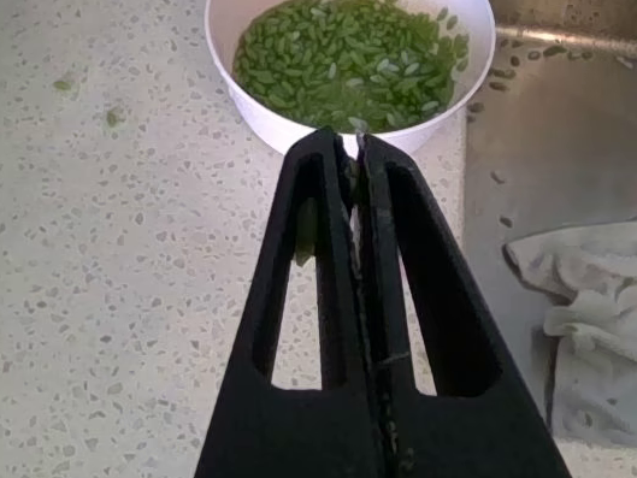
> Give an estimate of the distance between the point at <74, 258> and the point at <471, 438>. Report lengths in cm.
Somewhere around 28.5 centimeters.
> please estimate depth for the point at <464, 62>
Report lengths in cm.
Roughly 34.9 centimeters from the viewpoint.
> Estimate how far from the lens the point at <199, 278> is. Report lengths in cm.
About 33.3 centimeters.
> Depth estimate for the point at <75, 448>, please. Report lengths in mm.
300 millimeters or so.
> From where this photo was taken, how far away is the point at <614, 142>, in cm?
Estimated at 58.9 centimeters.
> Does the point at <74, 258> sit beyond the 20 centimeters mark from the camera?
Yes.
